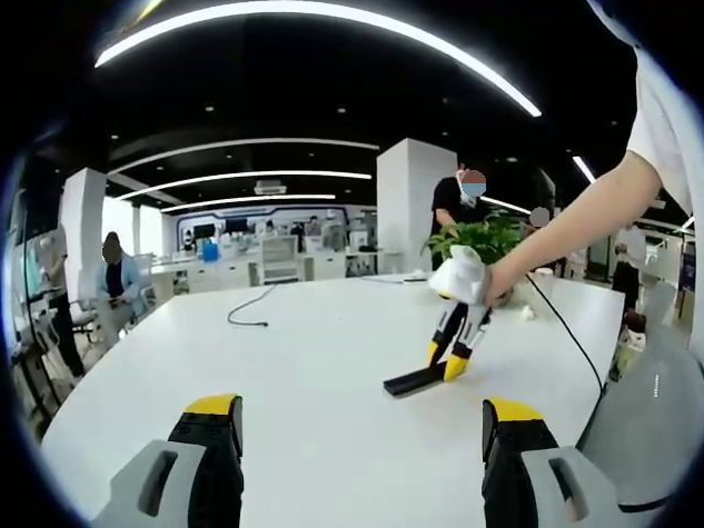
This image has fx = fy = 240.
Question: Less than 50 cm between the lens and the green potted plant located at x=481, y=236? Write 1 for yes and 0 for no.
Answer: 0

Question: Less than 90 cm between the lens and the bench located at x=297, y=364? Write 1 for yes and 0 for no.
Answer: 1

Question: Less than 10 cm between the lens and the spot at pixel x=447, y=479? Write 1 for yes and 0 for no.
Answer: 0

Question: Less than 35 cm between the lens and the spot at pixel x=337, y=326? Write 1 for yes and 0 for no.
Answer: 0

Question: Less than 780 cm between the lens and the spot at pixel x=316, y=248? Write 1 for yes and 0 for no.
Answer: 1

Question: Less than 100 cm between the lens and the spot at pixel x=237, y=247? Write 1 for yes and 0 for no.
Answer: 0

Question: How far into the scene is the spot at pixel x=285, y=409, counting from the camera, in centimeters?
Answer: The spot at pixel x=285, y=409 sits about 26.7 cm away.

